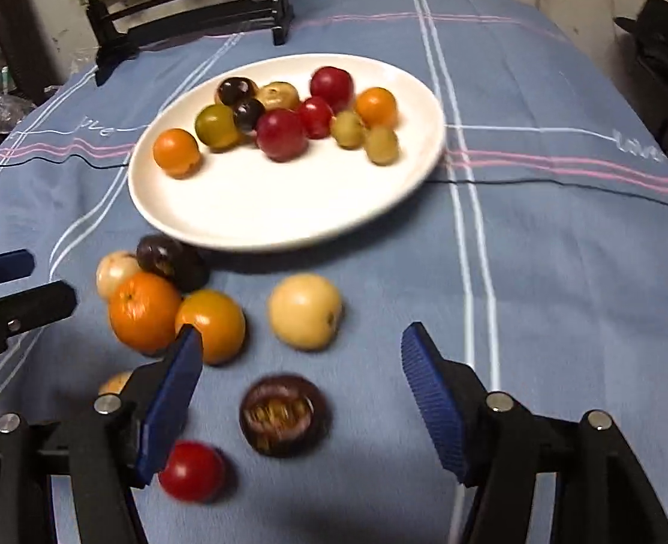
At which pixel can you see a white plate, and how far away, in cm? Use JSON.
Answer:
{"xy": [285, 215], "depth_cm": 24.8}

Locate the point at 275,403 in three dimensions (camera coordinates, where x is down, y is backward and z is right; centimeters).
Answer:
(6.0, -15.9, -2.6)

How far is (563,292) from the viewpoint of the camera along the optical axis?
0.621 ft

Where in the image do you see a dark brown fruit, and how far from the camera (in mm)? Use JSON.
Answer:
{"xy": [283, 413], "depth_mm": 157}

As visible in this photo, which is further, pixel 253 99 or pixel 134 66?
pixel 134 66

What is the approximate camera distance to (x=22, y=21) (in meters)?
0.857

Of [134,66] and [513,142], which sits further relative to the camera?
[134,66]

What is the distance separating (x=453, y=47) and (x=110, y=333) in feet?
1.487

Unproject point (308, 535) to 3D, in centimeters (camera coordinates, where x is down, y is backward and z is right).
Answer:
(12.2, -13.8, -0.9)

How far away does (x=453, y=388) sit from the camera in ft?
0.281

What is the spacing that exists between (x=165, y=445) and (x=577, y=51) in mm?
591

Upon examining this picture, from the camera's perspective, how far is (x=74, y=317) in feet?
0.706

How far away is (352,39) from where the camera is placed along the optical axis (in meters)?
0.411

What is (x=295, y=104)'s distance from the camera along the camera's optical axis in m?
0.293

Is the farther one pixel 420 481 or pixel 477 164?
pixel 477 164

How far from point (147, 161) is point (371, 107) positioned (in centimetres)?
19.2

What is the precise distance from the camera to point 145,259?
0.199m

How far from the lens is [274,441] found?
0.152 meters
